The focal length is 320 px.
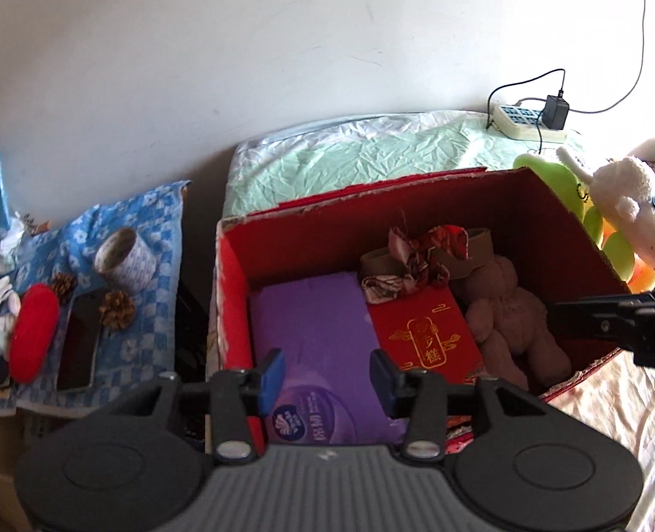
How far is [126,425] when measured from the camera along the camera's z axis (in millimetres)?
58

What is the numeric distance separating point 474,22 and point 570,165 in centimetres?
40.9

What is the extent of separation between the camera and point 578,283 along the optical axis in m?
0.216

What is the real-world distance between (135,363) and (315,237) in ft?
0.864

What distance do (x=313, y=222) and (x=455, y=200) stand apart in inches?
5.02

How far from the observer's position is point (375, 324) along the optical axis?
26.1 centimetres

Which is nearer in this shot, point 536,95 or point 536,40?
point 536,40

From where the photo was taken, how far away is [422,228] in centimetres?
28.0

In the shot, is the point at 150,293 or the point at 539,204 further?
the point at 150,293

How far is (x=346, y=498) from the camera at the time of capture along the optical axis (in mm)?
45

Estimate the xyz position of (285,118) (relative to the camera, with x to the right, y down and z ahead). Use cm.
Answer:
(-8.0, -27.7, 55.7)

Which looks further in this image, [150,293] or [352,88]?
[352,88]

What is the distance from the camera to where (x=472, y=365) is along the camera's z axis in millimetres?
231

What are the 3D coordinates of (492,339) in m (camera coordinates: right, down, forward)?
(0.143, 0.063, 0.249)

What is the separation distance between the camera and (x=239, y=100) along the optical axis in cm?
51.4

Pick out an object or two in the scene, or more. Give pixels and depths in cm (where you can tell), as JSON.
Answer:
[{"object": "red cardboard box", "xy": [407, 206], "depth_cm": 26.1}, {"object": "purple tissue pack", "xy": [316, 319], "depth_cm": 24.5}, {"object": "brown plush bear", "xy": [511, 310], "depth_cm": 25.7}, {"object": "blue checked cloth", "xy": [142, 229]}, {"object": "tape roll", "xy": [126, 260], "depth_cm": 35.2}]

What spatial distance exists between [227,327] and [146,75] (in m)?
0.518

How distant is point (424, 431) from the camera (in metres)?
0.065
